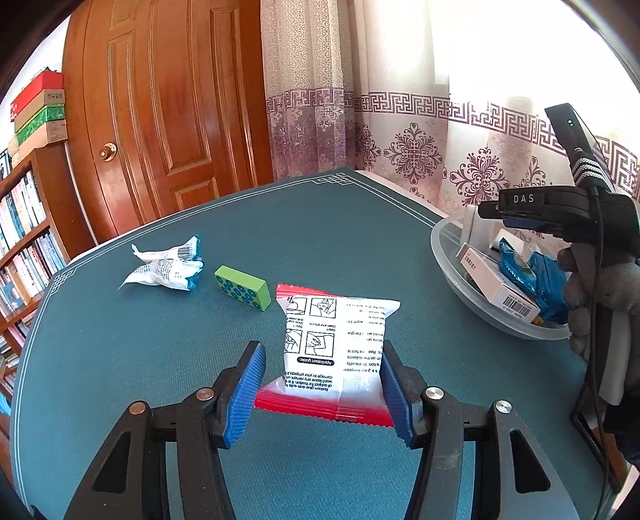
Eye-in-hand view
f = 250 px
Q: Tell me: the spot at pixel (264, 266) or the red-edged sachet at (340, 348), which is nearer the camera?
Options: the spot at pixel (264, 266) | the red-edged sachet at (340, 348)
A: the red-edged sachet at (340, 348)
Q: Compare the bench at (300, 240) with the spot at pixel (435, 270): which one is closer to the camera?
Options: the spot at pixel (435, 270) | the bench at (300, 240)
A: the spot at pixel (435, 270)
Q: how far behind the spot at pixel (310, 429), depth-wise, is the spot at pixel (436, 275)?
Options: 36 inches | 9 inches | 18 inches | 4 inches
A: 4 inches
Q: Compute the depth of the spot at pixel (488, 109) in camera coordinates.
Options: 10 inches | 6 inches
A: 10 inches
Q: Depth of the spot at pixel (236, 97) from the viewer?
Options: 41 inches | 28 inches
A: 28 inches
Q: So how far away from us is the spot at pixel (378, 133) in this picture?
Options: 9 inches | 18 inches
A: 18 inches
